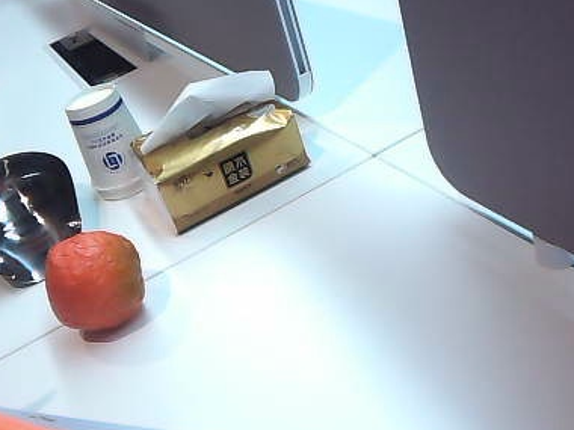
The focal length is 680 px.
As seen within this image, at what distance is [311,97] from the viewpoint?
0.74m

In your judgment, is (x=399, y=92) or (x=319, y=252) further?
(x=399, y=92)

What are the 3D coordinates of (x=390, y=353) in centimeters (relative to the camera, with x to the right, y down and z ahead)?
(6.1, 8.2, 41.2)

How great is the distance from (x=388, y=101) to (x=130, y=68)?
0.48 metres

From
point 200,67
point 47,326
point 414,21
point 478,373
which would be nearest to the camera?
point 478,373

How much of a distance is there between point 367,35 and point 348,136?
0.24 meters

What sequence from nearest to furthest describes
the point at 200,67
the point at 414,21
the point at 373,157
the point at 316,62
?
the point at 414,21, the point at 373,157, the point at 316,62, the point at 200,67

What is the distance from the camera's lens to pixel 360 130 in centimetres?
64.9

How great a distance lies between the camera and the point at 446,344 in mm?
407

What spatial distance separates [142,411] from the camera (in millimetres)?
426

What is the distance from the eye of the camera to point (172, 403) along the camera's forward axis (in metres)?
0.42

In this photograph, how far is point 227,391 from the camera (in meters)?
0.42

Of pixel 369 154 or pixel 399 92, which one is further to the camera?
pixel 399 92

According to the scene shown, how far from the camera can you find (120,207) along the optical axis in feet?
2.16

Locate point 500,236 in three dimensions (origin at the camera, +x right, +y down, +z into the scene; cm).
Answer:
(14.2, 1.4, 47.3)

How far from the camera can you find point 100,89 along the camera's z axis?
2.184ft

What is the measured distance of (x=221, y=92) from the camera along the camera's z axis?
1.927 feet

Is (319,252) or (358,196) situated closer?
(319,252)

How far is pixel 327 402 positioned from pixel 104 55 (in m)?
0.87

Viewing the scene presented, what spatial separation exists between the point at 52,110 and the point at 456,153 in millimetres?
675

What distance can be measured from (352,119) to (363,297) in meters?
0.26

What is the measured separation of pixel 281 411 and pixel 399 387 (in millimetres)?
69

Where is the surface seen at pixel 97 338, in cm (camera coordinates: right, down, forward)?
(-14.0, 9.2, 49.9)
